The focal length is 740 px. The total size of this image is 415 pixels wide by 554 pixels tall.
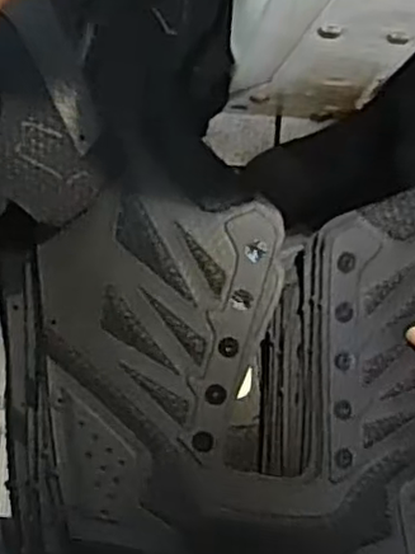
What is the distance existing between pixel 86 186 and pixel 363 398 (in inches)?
5.52

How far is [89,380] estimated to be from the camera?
11.70 inches

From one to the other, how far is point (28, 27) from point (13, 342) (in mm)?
121

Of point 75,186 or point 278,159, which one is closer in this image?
point 75,186

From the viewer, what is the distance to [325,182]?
323 millimetres

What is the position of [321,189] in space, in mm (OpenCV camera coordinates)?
(47, -35, 324)

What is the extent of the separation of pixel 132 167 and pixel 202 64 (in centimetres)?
4.6

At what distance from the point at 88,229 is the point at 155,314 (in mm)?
44

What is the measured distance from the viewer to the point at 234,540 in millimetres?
292

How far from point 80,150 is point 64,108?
0.016 meters

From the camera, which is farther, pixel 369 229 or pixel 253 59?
pixel 369 229

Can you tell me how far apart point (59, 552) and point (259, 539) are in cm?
8.2

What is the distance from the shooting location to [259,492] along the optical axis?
0.294 m

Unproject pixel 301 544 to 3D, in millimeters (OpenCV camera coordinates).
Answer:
(38, 107, 292)

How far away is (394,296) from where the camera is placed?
12.27 inches

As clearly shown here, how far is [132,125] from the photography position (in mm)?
303

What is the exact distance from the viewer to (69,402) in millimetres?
294

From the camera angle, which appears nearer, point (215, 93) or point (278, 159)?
point (215, 93)

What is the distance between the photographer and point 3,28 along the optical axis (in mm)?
274

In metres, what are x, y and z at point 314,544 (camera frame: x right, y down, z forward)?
(0.043, 0.107, 0.292)

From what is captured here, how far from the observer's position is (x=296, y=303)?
31.5 cm
